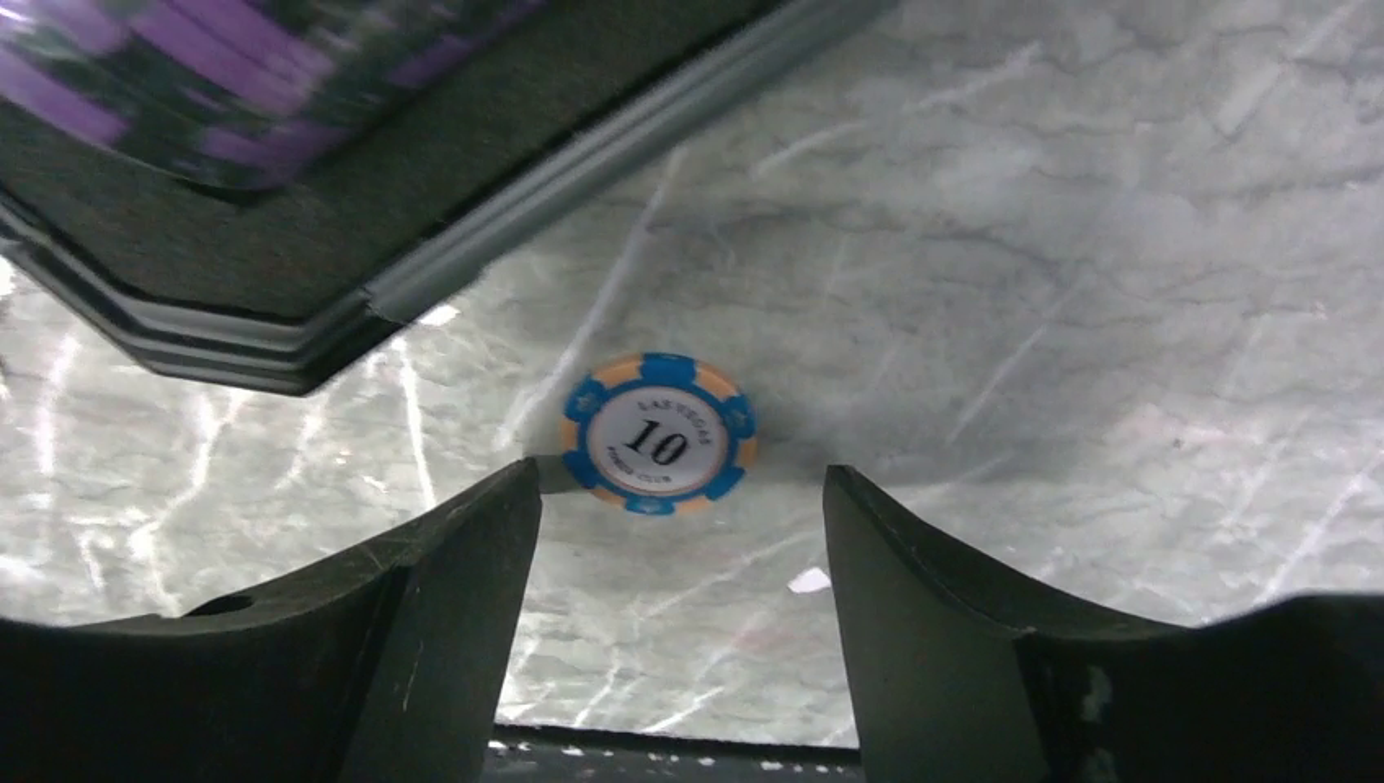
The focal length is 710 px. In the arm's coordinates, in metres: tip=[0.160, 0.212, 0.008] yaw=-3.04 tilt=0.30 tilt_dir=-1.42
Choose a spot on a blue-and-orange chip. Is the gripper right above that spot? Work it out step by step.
Blue-and-orange chip: at (660, 433)
Spot straight below the gripper: (678, 468)
Gap right in the image ≈ -0.003 m
Gap up in the image ≈ 0.009 m
Image right, in the arm's axes = (cos(yaw), sin(yaw)) = (cos(-3.04), sin(-3.04)) = (-0.995, -0.101)
Image up, in the arm's axes = (-sin(yaw), cos(yaw)) = (0.101, -0.995)
Move = gap right × image right + gap up × image up = -0.003 × (-0.995, -0.101) + 0.009 × (0.101, -0.995) = (0.004, -0.009) m
Target = tip + move = (0.160, 0.212) + (0.004, -0.009) = (0.164, 0.203) m
Distance to move = √(0.004² + (-0.009)²) = 0.010 m
Lined up (within 0.02 m)? 0.010 < 0.02, so yes
